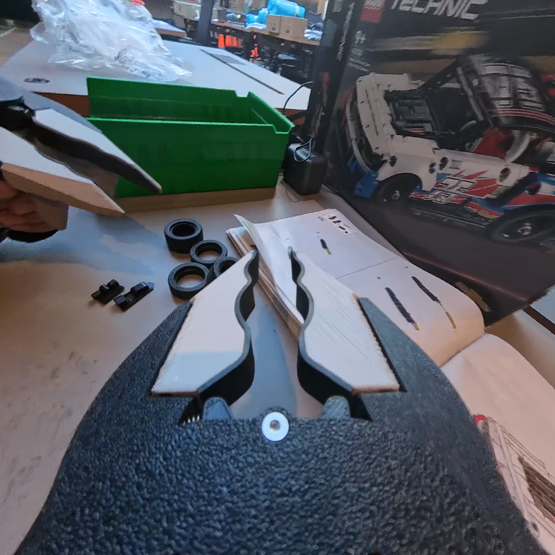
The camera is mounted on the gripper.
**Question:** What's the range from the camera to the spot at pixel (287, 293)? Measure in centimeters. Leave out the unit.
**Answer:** 23.4

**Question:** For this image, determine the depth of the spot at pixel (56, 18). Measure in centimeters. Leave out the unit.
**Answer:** 45.2

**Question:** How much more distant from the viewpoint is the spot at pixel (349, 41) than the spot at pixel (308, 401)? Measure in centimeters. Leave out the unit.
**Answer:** 14.7

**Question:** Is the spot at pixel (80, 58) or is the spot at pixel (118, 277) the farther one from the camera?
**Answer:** spot at pixel (80, 58)

